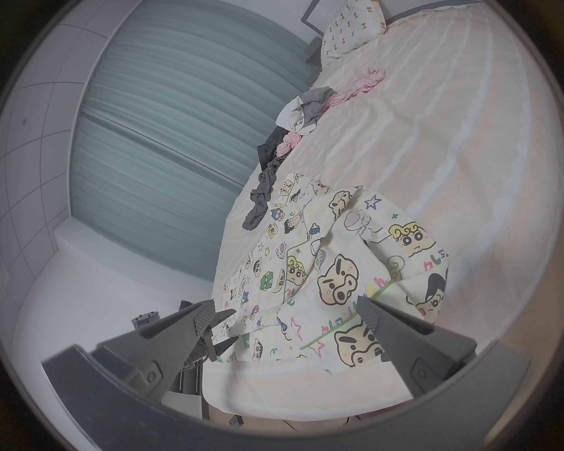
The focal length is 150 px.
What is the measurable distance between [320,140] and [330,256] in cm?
36.2

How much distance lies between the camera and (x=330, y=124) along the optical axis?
0.397m

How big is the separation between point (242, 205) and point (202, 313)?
96.6 cm

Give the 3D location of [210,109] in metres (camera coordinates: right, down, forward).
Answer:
(-0.686, -1.115, 1.160)

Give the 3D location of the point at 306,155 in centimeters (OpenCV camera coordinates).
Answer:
(8.0, -22.1, 45.2)

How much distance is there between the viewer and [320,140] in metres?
0.404

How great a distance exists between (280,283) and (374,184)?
0.236 metres

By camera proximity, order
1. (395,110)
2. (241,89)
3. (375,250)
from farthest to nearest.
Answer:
1. (241,89)
2. (395,110)
3. (375,250)

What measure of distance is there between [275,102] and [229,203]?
1194 mm

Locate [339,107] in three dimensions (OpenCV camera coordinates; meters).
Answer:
(0.186, -0.381, 0.394)

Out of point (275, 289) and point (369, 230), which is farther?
point (275, 289)

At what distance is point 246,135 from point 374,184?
1522 millimetres

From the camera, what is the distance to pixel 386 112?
0.682 feet

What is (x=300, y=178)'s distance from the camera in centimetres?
38.1

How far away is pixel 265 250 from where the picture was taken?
410 millimetres

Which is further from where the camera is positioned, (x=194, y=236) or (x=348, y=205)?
(x=194, y=236)

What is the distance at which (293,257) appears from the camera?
9.77 inches

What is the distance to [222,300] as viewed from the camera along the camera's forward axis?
56.9 cm

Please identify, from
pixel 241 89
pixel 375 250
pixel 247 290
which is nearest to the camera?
pixel 375 250

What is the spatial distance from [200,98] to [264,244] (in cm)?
159.4

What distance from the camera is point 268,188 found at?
0.583 meters

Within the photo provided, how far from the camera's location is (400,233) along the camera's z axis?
134 millimetres

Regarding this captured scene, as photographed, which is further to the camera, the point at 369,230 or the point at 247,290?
the point at 247,290
